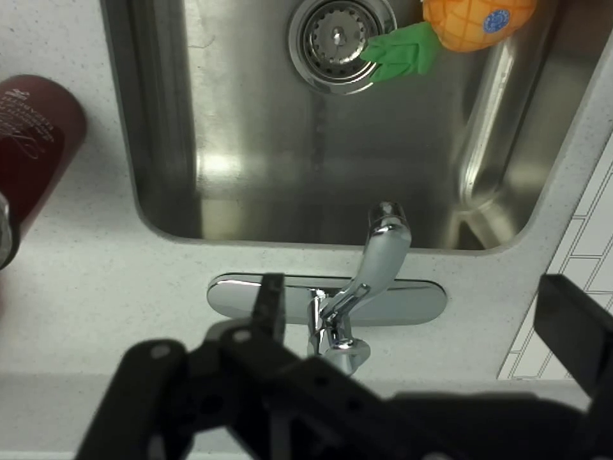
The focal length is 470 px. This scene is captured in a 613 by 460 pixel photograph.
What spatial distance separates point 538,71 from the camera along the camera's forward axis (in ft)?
1.574

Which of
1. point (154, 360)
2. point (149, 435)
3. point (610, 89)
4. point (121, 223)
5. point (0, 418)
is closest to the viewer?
point (149, 435)

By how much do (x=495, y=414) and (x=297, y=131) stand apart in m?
0.496

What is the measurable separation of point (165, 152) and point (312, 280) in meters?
0.224

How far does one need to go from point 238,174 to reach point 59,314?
25.2 cm

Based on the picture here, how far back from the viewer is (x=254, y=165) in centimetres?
57.7

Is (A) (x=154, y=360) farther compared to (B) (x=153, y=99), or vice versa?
(B) (x=153, y=99)

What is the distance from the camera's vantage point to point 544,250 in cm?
47.5

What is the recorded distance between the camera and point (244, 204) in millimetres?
570

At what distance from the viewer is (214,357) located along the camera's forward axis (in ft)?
0.374

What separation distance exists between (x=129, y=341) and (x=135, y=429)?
0.497m

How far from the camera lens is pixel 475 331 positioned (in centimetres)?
54.5

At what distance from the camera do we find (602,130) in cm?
39.7

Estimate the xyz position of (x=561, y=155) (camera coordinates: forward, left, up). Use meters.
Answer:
(0.416, -0.229, 0.067)

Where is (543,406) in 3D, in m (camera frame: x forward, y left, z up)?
(0.093, -0.048, -0.035)

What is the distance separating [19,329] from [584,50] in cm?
62.9

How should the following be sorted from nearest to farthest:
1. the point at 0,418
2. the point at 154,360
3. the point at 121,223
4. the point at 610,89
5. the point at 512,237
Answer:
the point at 154,360
the point at 610,89
the point at 121,223
the point at 512,237
the point at 0,418

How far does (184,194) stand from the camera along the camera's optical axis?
0.556 metres

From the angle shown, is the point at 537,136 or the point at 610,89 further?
the point at 537,136

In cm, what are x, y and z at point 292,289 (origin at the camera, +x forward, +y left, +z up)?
(48.4, 1.5, -6.2)

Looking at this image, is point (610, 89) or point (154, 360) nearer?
point (154, 360)

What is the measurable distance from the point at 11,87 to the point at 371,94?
1.158 feet

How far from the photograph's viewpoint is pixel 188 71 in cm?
51.6
